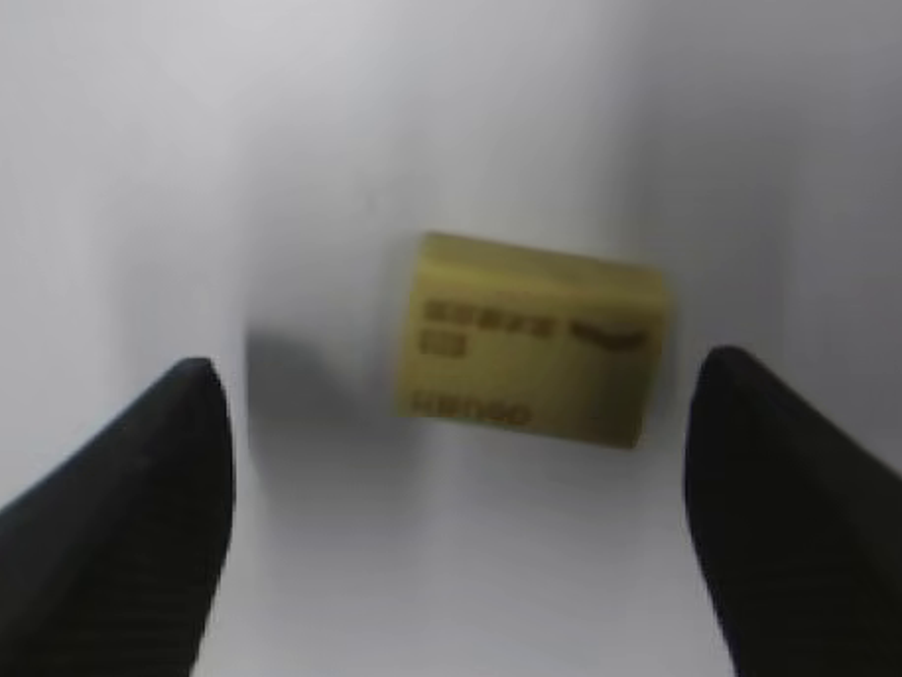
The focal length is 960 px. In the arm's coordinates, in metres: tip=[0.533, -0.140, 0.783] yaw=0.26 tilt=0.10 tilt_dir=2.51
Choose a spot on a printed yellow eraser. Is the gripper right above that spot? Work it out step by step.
Printed yellow eraser: at (536, 337)
Where the gripper would land: (467, 425)
Error right in the image ≈ 0.009 m
Error up in the image ≈ 0.014 m
Image right, in the arm's axes = (cos(yaw), sin(yaw)) = (cos(0.26), sin(0.26)) = (0.966, 0.257)
Image up, in the arm's axes = (-sin(yaw), cos(yaw)) = (-0.257, 0.966)
Move = error right * image right + error up * image up = 0.009 * (0.966, 0.257) + 0.014 * (-0.257, 0.966) = (0.005, 0.016) m
Target = tip + move = (0.533, -0.140) + (0.005, 0.016) = (0.538, -0.124) m
Length of the move = sqrt(0.005^2 + 0.016^2) = 0.017 m
Lined up (within 0.02 m)? 0.017 < 0.02, so yes
